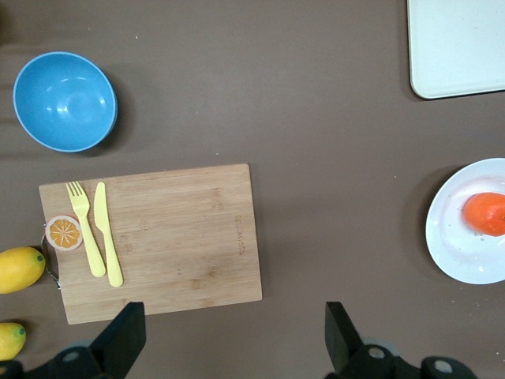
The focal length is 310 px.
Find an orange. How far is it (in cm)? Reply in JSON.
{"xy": [64, 233], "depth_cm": 48.0}
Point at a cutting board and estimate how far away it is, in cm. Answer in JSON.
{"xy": [183, 225], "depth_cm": 49.8}
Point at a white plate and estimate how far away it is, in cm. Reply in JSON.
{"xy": [469, 256], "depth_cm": 55.9}
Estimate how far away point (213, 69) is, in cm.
47.8
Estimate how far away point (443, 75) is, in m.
0.51
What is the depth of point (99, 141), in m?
0.43
